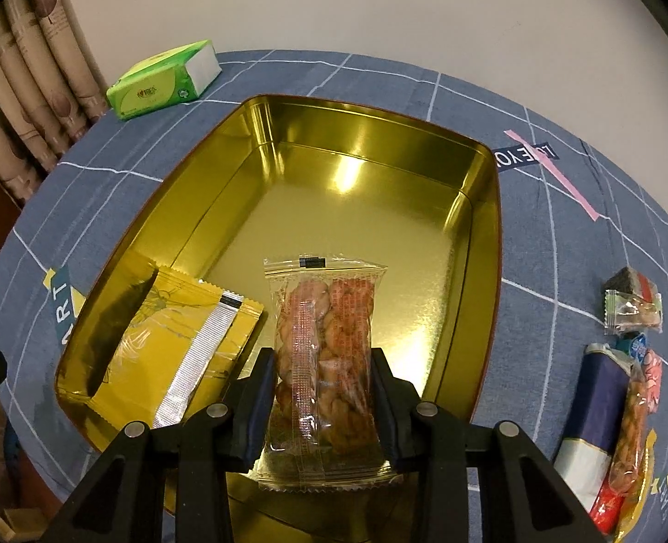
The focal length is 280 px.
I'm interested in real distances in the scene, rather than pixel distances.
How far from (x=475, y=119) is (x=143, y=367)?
35.0 centimetres

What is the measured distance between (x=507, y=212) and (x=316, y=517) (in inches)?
9.20

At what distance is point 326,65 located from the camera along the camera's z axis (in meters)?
0.300

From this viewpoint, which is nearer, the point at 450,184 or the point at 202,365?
the point at 202,365

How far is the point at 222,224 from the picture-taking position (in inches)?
6.94

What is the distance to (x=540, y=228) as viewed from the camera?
0.590ft

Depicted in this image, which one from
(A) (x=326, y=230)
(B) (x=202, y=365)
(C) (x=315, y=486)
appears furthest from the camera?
(A) (x=326, y=230)

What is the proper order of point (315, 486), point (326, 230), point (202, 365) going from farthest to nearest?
point (326, 230) → point (202, 365) → point (315, 486)

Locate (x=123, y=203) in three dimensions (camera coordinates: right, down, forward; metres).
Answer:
(-0.184, -0.063, 0.194)

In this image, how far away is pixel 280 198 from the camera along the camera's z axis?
0.187 metres

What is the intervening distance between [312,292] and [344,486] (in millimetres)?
83

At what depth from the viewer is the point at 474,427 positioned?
0.069m

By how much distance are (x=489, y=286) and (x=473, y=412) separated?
0.181 feet

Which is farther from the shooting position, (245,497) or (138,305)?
(138,305)

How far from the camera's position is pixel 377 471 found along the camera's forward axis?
9.1 cm

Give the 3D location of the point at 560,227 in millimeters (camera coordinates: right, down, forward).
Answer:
(192, -39, 181)

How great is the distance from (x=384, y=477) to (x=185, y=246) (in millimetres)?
172

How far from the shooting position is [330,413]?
9.4 cm

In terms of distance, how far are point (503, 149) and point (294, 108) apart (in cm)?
19.7

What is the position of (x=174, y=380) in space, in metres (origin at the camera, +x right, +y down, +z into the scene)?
(-0.077, 0.052, 0.114)

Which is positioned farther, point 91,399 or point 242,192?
point 242,192

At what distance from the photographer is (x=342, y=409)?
94 millimetres

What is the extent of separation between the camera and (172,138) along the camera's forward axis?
23.4cm
